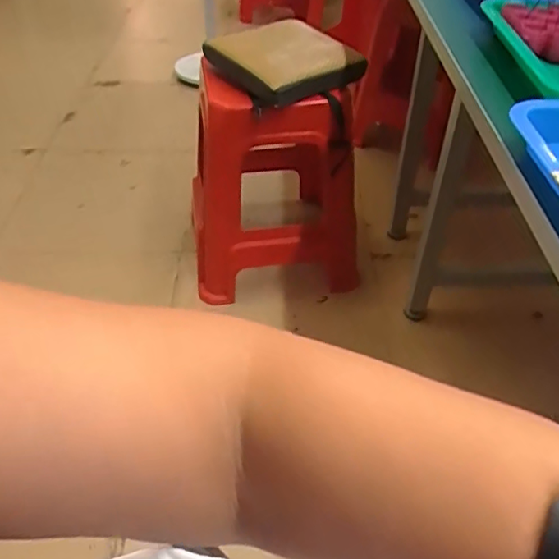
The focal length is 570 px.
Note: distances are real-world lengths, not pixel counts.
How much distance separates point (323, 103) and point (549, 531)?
1.191 meters

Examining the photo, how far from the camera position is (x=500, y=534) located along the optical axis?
0.532 feet

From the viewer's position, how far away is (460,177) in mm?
1197

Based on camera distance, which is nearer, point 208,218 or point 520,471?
point 520,471

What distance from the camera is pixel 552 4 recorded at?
0.636 meters

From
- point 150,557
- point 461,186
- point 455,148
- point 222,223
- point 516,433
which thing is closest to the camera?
point 516,433

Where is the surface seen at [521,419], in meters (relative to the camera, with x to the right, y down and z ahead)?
(0.080, 0.047, 0.189)

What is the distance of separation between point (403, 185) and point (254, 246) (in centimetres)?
46.6

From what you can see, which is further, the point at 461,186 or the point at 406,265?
the point at 406,265

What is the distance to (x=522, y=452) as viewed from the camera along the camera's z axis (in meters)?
0.176

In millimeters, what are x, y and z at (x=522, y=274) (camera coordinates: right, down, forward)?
(610, -13, 1425)

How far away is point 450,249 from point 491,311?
26.2cm

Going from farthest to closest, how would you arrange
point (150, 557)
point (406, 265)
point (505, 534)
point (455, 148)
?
point (406, 265)
point (455, 148)
point (150, 557)
point (505, 534)

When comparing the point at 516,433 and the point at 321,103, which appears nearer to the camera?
the point at 516,433

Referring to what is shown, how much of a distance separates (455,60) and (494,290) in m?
0.931

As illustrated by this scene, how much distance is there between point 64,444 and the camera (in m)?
0.171

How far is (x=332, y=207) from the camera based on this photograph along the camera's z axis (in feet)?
4.483

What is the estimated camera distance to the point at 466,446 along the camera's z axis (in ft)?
0.579

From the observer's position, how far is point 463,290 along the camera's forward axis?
57.76 inches

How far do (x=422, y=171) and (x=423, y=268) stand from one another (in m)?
0.259

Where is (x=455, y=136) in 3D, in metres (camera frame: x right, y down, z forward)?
(0.336, -0.273, 1.085)

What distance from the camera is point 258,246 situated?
143.5cm

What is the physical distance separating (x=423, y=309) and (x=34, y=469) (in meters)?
1.414
